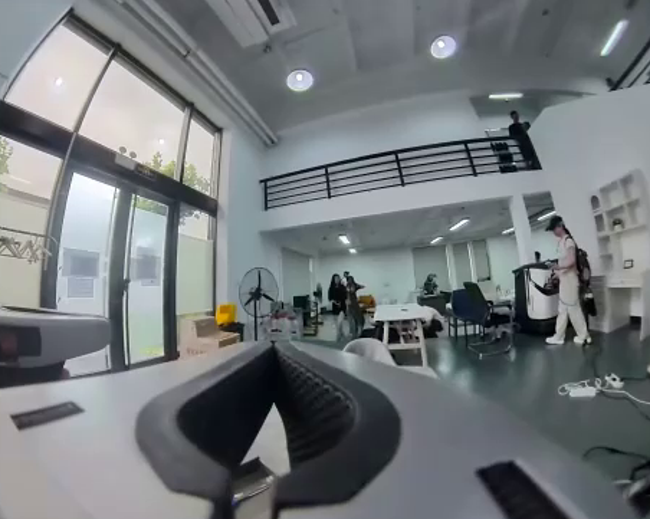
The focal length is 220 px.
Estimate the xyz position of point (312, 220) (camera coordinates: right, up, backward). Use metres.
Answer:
(-0.225, 0.746, -4.138)

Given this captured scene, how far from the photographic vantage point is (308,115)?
4.39m

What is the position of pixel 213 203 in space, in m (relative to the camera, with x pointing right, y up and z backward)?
(-1.941, 0.981, -3.382)

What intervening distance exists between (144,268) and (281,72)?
4.70 metres

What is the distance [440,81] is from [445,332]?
503.6 cm

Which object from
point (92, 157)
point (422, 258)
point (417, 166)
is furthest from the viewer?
point (422, 258)

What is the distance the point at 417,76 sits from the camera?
146.41 inches

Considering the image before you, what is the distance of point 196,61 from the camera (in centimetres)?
215.2

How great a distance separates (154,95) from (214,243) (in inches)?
106.63

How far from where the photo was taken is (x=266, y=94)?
13.666ft

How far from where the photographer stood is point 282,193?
4522 millimetres

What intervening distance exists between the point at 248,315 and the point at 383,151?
13.078 ft

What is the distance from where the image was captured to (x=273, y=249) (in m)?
5.10

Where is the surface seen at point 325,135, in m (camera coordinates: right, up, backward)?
(0.098, 2.692, -4.341)

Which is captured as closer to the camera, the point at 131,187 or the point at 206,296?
the point at 131,187

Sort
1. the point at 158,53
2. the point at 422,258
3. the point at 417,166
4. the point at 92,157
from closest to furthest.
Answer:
the point at 92,157 < the point at 158,53 < the point at 417,166 < the point at 422,258

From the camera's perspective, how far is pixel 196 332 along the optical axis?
7.637 feet

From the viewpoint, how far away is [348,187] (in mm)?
4136

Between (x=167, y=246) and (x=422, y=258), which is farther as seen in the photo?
(x=422, y=258)

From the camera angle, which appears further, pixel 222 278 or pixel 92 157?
pixel 222 278

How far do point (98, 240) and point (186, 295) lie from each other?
146.7cm

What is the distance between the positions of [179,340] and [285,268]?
3.71m

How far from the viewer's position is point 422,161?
12.413ft
